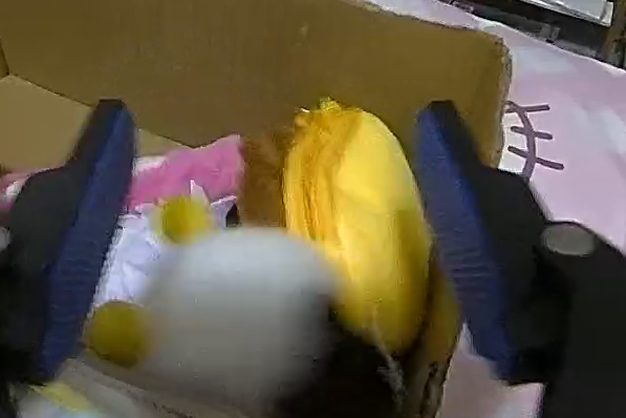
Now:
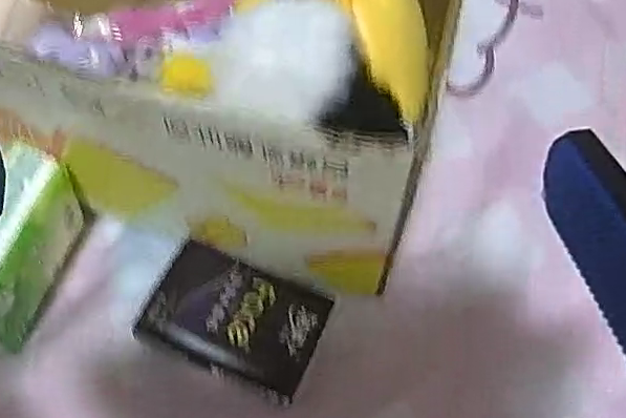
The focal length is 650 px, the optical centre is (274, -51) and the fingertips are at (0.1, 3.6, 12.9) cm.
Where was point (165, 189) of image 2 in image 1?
[100, 406]
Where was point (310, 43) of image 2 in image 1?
[268, 310]
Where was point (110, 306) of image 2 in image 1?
out of view
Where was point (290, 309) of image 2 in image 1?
out of view
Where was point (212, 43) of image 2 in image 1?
[150, 286]
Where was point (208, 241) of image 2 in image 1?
out of view
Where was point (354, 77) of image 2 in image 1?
[323, 350]
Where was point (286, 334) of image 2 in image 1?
out of view
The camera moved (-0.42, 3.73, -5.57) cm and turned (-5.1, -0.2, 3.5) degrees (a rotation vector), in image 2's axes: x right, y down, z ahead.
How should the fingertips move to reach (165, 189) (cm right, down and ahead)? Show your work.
Match in image 1: (100, 406)
Lens distortion: too large to triangulate
Depth by eye ≈ 21.8 cm
Right of the camera ≈ -3.9 cm
Down from the camera ≈ 8.5 cm
From the fingertips = (right, down, depth) − fingertips = (-3.9, 8.5, 21.8) − (0.1, 3.6, 12.9) = (-4.0, 4.9, 8.9) cm
Would closing now pinch that exact spot? no
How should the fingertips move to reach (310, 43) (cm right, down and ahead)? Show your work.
Match in image 1: (268, 310)
Lens distortion: too large to triangulate
Depth by eye ≈ 18.1 cm
Right of the camera = (x − centre x) × depth ÷ focal length = (310 − 274) × 18.1 ÷ 650 = 1.0 cm
Down from the camera = (y − centre y) × depth ÷ focal length = (43 − (-51)) × 18.1 ÷ 650 = 2.6 cm
From the fingertips = (right, down, depth) − fingertips = (1.0, 2.6, 18.1) − (0.1, 3.6, 12.9) = (0.9, -1.0, 5.2) cm
Would closing now pinch that exact spot? no
